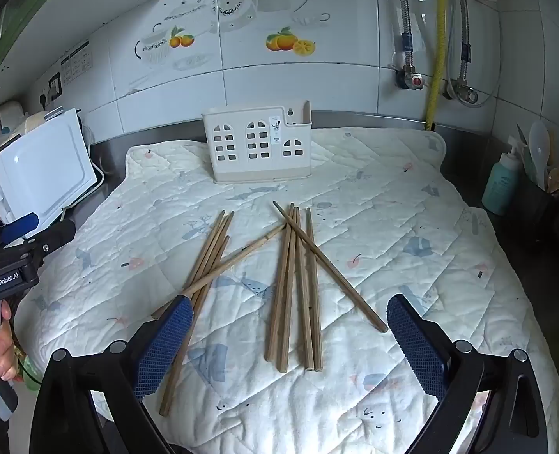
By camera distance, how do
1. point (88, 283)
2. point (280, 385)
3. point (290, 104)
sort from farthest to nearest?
point (290, 104) > point (88, 283) > point (280, 385)

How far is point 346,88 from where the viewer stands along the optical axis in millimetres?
429

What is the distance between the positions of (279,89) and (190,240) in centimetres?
35.9

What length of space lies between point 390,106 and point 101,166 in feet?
2.734

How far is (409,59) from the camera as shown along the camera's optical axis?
1.096 feet

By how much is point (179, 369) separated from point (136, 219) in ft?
0.978

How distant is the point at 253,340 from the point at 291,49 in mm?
506

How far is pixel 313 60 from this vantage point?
0.403 metres

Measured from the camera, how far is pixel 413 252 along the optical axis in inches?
10.73

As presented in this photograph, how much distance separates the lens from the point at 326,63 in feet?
1.320

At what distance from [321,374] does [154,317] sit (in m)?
0.183

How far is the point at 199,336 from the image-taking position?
20.9 cm

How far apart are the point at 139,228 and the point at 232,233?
0.571ft

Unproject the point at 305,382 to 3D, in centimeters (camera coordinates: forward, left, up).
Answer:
(16.8, -2.0, -12.8)

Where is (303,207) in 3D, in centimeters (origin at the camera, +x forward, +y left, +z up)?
(37.2, -3.8, 3.0)

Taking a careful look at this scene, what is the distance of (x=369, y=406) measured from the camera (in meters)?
0.142

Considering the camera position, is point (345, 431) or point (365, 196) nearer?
point (345, 431)

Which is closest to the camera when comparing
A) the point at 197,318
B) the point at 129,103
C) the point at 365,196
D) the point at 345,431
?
the point at 345,431

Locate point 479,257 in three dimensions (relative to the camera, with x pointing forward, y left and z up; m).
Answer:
(0.245, -0.276, -0.042)

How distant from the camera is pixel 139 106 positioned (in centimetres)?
49.3

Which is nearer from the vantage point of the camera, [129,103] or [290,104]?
[290,104]

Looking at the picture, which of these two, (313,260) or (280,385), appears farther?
(313,260)

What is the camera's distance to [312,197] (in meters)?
0.395
